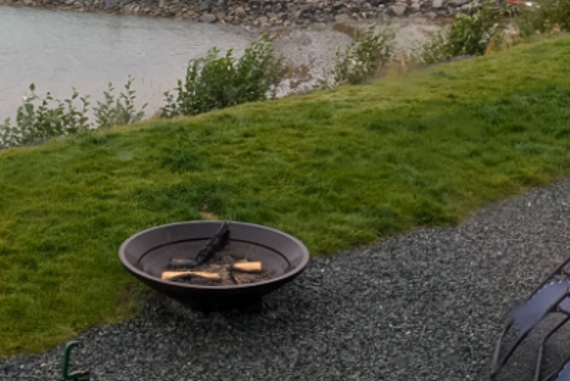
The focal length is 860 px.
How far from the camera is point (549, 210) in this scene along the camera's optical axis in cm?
720

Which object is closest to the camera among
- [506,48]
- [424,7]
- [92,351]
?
[92,351]

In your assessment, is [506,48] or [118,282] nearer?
[118,282]

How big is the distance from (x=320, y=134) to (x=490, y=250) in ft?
10.5

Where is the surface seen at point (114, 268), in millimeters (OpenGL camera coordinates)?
(-1115, -505, -5488)

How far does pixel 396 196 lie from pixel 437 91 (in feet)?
14.2

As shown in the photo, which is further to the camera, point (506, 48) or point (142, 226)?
point (506, 48)

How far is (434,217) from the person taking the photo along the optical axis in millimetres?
6789

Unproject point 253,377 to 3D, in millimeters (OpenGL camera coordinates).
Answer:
(-163, -924, -4259)

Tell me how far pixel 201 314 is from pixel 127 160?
3308mm

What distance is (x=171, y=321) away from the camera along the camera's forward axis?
4821 mm

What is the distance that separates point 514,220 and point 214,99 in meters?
6.00

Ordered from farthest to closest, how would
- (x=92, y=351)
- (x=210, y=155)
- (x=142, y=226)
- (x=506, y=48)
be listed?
(x=506, y=48) → (x=210, y=155) → (x=142, y=226) → (x=92, y=351)

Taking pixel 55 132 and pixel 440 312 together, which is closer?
pixel 440 312

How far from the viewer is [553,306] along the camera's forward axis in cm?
412

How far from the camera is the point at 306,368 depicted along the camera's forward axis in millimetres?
4372

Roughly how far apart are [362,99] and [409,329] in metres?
6.20

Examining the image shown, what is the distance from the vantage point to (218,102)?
12.0 m

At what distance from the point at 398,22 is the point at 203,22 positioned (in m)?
7.75

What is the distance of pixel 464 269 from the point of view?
229 inches

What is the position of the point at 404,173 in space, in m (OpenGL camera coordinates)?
(1.04, 0.16, -7.77)

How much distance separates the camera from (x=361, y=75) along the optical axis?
13.7 m

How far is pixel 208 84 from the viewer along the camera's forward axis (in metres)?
12.0
